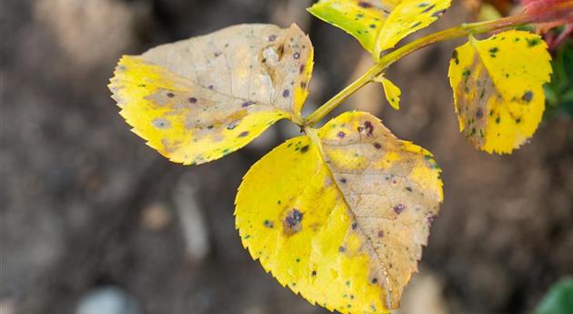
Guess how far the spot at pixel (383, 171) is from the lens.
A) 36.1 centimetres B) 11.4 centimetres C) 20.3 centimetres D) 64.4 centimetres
C

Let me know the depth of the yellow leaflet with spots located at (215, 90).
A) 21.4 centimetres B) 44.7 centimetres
A

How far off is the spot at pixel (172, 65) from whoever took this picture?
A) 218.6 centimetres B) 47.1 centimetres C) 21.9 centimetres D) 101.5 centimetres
C

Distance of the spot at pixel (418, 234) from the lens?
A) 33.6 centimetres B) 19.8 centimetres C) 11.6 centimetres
B

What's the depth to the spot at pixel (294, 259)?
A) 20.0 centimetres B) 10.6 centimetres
A

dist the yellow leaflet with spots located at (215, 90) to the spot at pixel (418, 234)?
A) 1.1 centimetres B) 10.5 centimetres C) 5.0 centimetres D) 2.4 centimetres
C

